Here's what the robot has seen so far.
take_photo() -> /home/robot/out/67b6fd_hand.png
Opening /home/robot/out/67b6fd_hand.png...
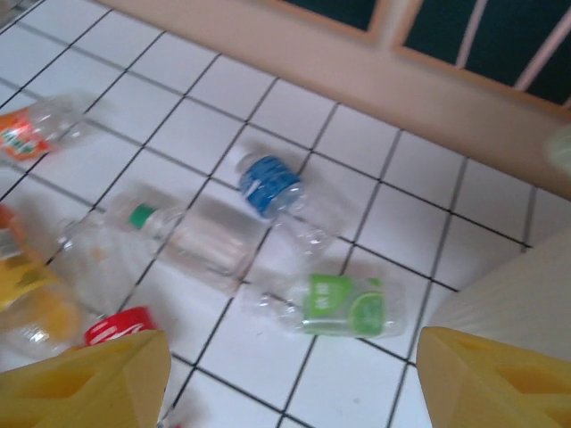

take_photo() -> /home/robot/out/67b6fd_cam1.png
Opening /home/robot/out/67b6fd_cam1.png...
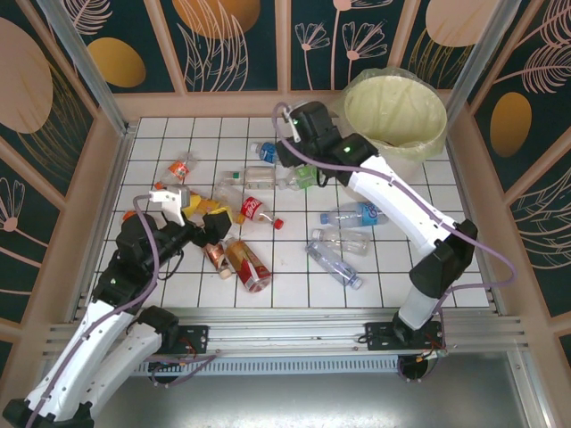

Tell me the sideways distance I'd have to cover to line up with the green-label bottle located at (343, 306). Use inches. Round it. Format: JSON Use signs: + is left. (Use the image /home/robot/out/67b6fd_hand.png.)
{"left_in": -2}

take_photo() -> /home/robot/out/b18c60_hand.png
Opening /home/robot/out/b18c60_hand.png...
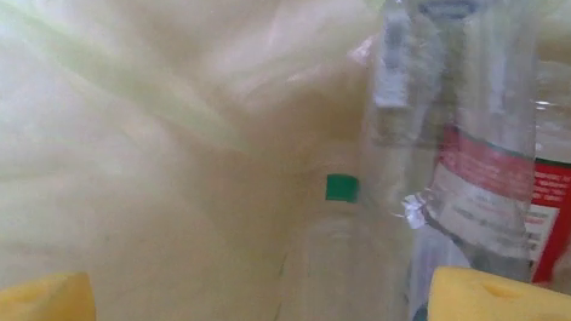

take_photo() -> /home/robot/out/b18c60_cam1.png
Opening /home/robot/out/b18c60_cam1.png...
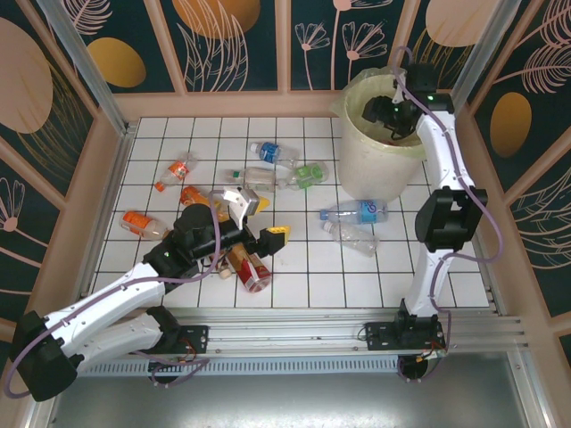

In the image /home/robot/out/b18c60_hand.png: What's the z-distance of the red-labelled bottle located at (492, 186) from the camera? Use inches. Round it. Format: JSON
{"answer_in": 7}

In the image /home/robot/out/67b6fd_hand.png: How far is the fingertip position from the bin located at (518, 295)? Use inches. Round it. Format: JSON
{"answer_in": 9}

